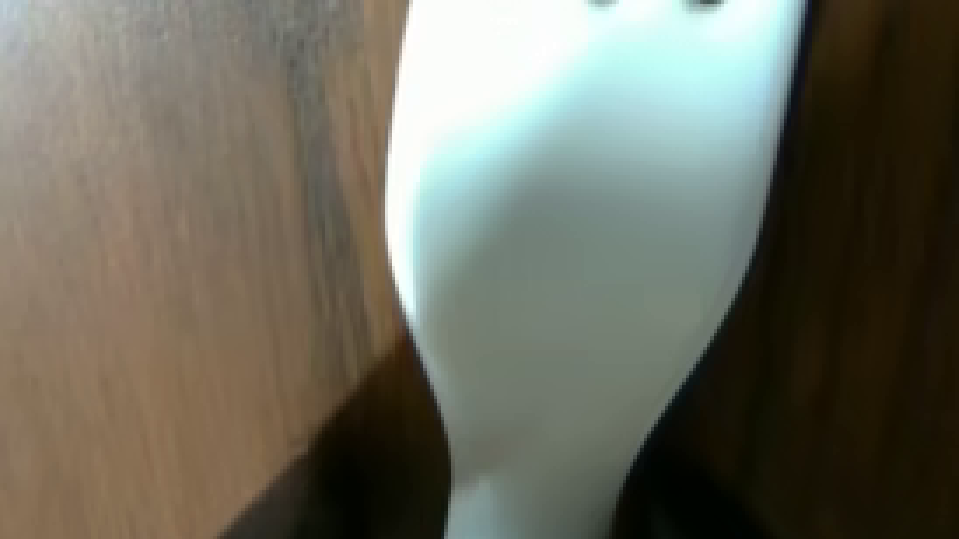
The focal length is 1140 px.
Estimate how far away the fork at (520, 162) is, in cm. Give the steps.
Actual size ≈ 2.5 cm
Edge pixels: (388, 138), (764, 206)
Size in the image = √((764 − 388)² + (206 − 138)²) = 382 px
Depth = focal length × actual size ÷ size in the image = 1140 × 2.5 ÷ 382 = 7.5 cm
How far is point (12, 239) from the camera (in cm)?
8.6
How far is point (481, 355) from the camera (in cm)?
7.9
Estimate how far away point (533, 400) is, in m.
0.080
